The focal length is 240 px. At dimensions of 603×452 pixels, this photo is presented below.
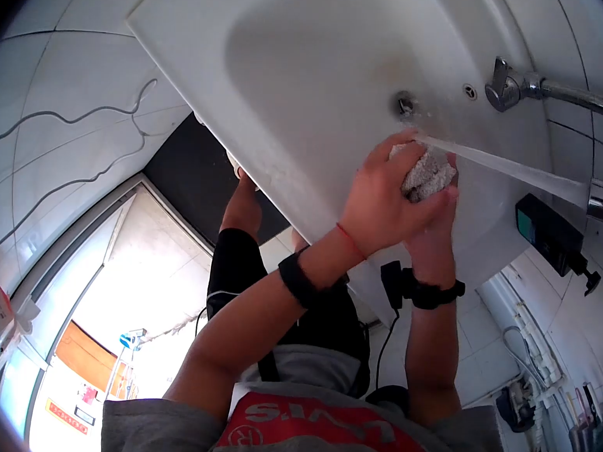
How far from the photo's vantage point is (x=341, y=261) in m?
0.242

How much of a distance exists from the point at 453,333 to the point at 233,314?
29.7 centimetres

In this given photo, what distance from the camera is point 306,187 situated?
0.318 m

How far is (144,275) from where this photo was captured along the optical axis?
1.528 metres

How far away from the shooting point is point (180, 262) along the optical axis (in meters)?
1.406

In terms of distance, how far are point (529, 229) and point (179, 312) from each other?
218.0 centimetres

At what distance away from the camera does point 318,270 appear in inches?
9.61

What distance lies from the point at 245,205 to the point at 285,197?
0.579 meters

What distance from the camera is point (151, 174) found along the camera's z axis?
1.079 metres

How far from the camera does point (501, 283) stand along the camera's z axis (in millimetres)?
752

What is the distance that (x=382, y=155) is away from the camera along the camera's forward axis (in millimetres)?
228

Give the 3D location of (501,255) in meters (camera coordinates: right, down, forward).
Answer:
(0.450, 0.069, 0.396)

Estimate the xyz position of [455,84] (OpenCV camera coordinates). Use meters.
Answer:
(0.241, -0.226, 0.269)

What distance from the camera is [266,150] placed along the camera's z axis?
28.8 cm

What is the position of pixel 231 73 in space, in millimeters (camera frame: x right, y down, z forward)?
(-87, -183, 237)
